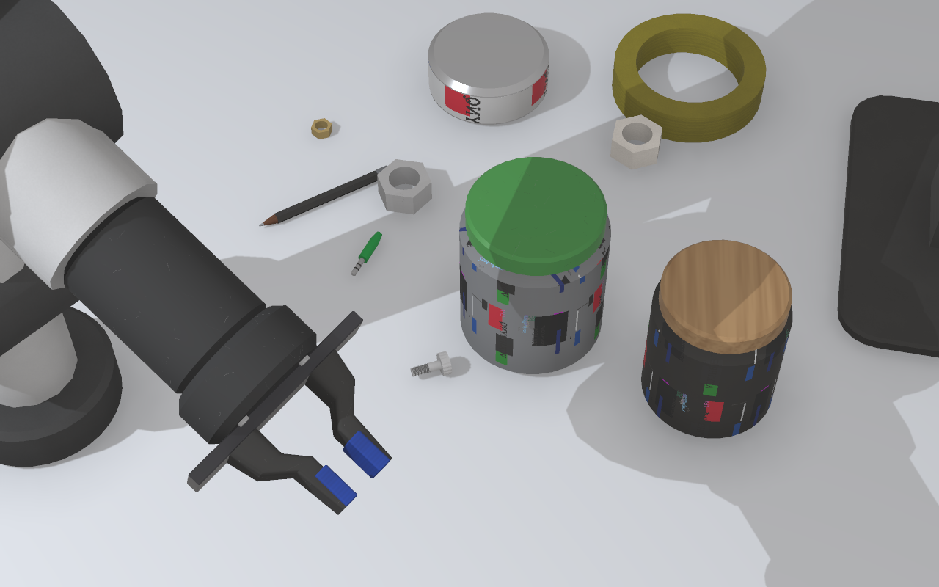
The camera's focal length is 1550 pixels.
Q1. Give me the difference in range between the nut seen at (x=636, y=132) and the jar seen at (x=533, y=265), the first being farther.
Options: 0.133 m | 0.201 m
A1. 0.201 m

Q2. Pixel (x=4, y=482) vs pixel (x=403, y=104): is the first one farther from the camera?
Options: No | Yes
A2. No

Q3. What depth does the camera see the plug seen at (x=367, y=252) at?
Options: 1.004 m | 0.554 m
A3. 1.004 m

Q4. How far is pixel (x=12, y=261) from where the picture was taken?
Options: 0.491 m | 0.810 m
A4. 0.810 m

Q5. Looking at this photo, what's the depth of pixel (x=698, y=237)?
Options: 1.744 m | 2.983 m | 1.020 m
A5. 1.020 m

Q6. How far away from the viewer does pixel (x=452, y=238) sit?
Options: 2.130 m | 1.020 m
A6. 1.020 m

